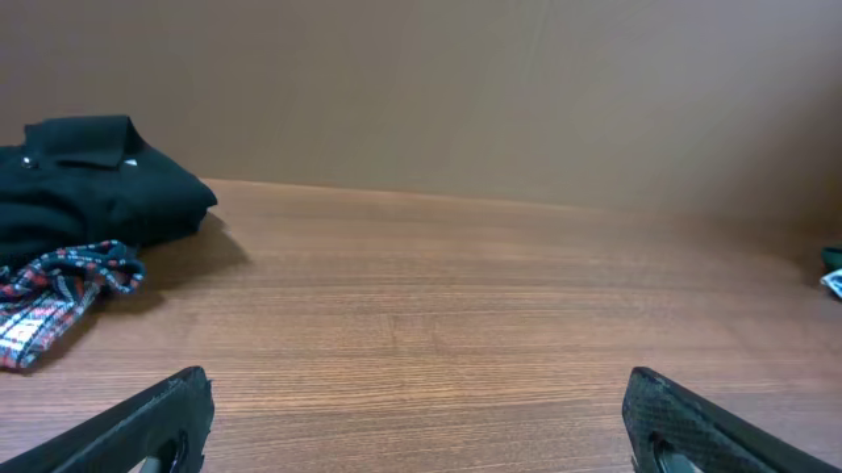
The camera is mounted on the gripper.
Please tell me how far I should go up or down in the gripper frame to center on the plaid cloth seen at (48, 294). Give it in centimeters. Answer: 10.1 down
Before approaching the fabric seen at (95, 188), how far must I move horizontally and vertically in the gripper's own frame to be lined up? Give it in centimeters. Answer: 25.9 to the left, 4.0 down
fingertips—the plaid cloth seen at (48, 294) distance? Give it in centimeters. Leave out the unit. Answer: 34.7
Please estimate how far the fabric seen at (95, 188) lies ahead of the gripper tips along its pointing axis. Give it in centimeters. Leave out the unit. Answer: 24.6
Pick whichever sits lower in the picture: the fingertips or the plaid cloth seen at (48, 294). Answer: the fingertips
